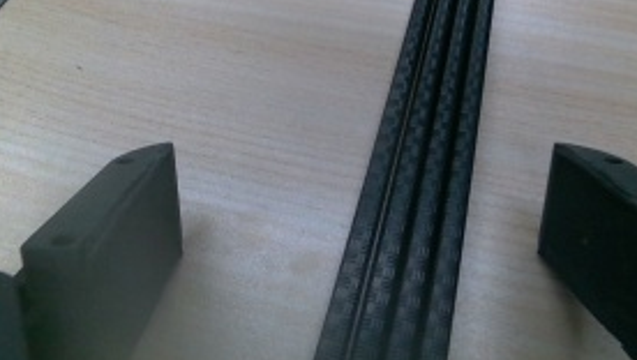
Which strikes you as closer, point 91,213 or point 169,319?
point 91,213

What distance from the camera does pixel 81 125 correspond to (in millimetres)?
120

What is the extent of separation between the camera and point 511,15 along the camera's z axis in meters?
0.13

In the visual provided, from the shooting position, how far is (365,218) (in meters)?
0.11

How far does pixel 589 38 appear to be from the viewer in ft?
0.43

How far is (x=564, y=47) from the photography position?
129 millimetres

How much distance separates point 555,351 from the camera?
9.8 centimetres

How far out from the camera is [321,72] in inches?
4.97

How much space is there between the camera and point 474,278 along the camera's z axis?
4.10 inches

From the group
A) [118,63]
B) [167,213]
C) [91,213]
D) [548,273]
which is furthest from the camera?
[118,63]

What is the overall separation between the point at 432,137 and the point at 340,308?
0.146ft

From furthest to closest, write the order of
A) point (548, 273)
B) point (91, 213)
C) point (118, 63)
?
1. point (118, 63)
2. point (548, 273)
3. point (91, 213)

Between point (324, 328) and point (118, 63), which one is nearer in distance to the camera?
point (324, 328)

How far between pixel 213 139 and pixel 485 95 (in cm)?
6.7

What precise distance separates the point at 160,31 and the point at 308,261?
0.07 m

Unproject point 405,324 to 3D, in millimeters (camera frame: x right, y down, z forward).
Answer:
(17, 28, 99)

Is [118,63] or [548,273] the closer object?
[548,273]

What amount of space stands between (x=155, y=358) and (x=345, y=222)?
0.05 meters

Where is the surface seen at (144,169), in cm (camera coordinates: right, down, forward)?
(-2.6, -0.2, 7.5)

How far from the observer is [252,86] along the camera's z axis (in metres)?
0.12

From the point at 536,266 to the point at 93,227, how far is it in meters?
0.09

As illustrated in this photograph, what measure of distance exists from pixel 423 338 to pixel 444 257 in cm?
1.7

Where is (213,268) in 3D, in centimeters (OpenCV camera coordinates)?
(-2.2, 1.8, 10.5)
